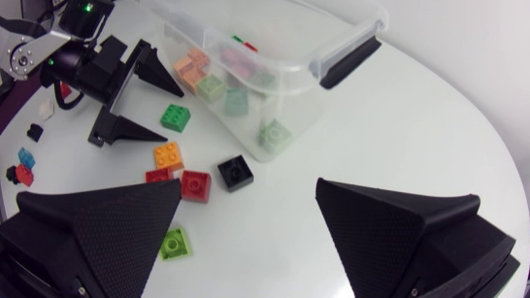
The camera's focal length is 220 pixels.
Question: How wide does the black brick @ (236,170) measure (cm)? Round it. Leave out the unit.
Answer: 3

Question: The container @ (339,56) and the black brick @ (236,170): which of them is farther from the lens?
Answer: black brick

